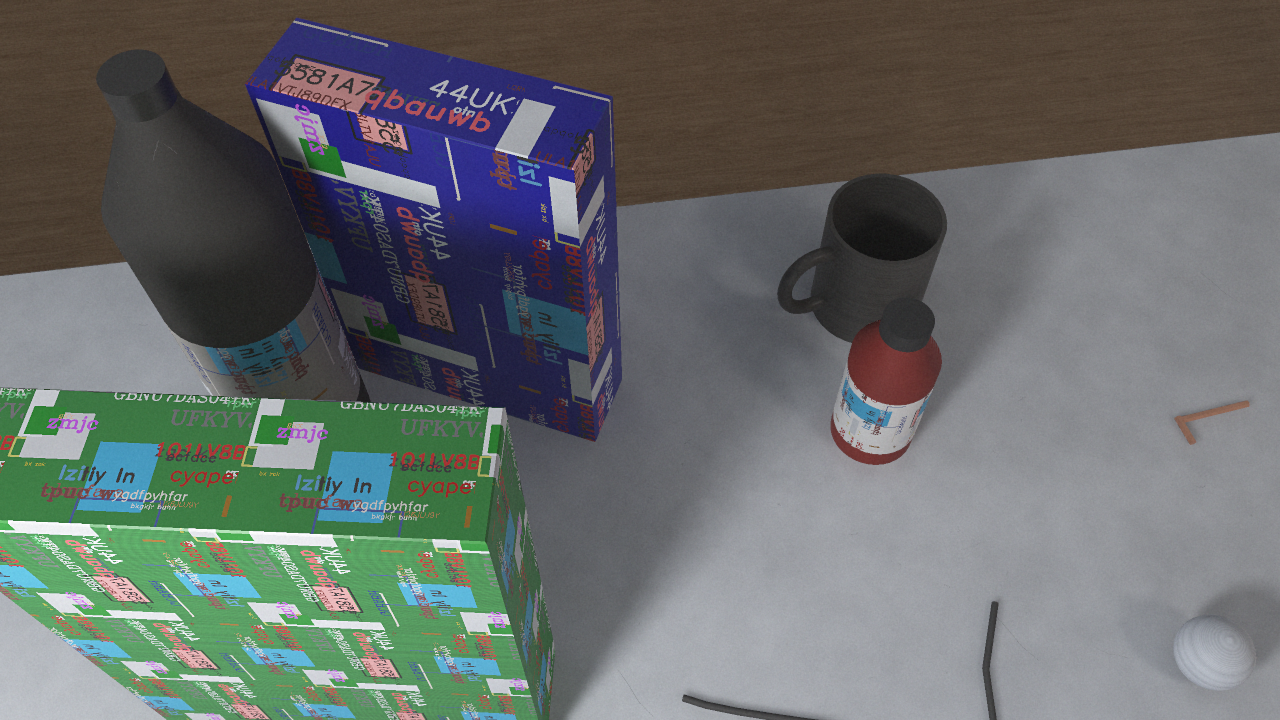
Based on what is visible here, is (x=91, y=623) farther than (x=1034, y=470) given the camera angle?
No

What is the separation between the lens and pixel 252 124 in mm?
2057

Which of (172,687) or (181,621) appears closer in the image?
(181,621)

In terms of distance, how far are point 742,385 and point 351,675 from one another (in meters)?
0.342

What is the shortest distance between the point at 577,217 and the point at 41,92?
1.949 metres

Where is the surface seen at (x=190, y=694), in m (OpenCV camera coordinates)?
(-0.235, 0.175, 0.583)

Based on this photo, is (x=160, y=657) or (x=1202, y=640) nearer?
(x=160, y=657)

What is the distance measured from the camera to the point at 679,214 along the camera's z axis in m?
0.858

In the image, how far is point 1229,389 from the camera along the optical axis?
770mm

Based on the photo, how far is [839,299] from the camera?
0.763 meters

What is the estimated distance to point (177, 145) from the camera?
20.38 inches

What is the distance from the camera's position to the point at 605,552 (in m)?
0.706

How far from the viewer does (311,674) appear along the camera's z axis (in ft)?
1.781

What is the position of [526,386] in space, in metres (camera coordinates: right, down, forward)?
(-0.073, 0.017, 0.718)

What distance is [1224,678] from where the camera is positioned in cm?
62.9

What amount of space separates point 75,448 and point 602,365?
13.42 inches

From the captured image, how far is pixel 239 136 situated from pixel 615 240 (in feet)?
0.687
